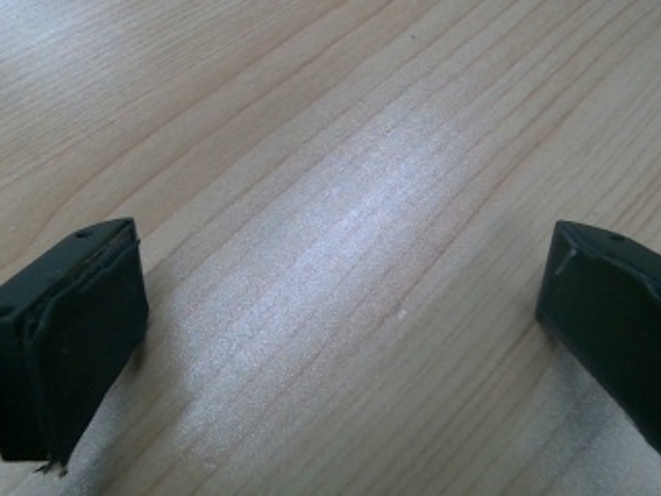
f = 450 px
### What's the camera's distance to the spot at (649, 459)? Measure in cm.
roughly 9.5 centimetres

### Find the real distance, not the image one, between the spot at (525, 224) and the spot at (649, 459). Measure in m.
roughly 0.056 metres

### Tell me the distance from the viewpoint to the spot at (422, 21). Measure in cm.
roughly 14.1 centimetres

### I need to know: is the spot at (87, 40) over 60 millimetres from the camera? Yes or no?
yes

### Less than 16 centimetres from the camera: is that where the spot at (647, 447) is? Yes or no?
yes

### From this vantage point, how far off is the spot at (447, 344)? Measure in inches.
roughly 4.0 inches

